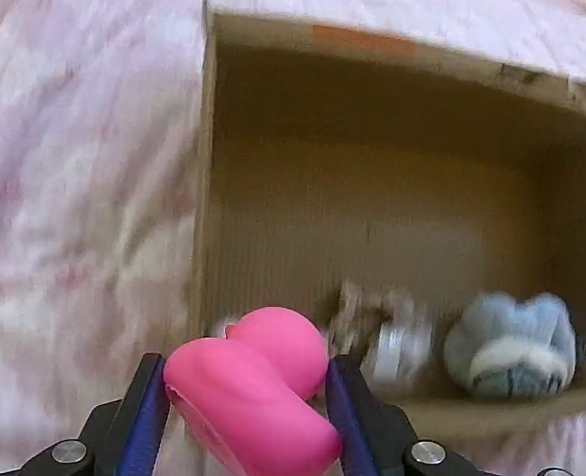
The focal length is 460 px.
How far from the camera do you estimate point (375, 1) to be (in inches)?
23.72

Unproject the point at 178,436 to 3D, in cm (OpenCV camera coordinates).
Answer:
(-6.3, 11.4, 23.8)

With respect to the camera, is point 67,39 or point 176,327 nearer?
point 176,327

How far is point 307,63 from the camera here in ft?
0.720

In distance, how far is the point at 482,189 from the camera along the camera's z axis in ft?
1.092

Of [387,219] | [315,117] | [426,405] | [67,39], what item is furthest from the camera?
[67,39]

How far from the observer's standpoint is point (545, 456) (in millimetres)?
268

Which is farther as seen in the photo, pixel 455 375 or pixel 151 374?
pixel 455 375

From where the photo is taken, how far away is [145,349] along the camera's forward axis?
0.258 m

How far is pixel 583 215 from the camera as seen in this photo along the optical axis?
0.979ft

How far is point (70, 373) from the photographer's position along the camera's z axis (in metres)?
0.236

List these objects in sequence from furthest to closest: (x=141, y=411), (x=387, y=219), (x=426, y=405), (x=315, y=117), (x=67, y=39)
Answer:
(x=67, y=39) → (x=387, y=219) → (x=315, y=117) → (x=426, y=405) → (x=141, y=411)

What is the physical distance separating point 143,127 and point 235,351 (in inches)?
11.52

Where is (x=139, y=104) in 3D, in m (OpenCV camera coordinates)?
(-0.129, -0.114, 0.362)

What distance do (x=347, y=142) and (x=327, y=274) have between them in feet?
0.309

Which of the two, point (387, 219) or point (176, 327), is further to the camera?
point (387, 219)

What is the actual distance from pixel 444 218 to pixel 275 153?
13.1cm

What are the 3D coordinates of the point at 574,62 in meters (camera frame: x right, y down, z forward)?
(0.521, -0.316, 0.675)

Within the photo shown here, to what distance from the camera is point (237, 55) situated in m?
0.211

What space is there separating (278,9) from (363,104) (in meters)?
0.337

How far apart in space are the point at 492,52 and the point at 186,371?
65.1 cm

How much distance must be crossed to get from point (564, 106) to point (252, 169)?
0.210 m

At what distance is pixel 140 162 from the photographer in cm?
33.2
